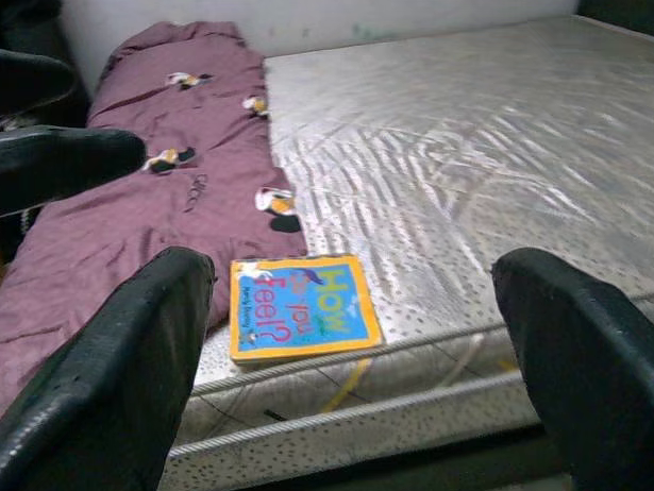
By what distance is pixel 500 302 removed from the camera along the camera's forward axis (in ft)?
0.346

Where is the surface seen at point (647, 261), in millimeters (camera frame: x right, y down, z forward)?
(441, 23, 606)

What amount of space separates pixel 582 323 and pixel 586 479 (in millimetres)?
26

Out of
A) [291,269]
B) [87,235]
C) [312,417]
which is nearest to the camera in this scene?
[312,417]

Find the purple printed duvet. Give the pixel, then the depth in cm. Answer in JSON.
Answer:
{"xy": [143, 200], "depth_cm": 79.4}

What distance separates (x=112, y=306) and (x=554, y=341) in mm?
77

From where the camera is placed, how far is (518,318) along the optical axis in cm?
9.5

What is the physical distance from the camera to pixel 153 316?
70 mm

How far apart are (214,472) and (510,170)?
2.288ft

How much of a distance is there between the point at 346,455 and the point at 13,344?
447 millimetres

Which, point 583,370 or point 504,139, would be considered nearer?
point 583,370

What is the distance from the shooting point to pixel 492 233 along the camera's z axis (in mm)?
679

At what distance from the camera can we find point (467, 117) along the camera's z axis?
1.020 metres

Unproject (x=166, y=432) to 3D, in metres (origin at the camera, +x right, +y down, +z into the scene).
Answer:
(-0.028, 0.032, 0.075)

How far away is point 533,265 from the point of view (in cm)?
9.1

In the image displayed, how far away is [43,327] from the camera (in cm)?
56.4

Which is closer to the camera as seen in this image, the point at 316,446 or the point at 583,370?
the point at 583,370

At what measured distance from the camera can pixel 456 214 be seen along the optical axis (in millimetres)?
726
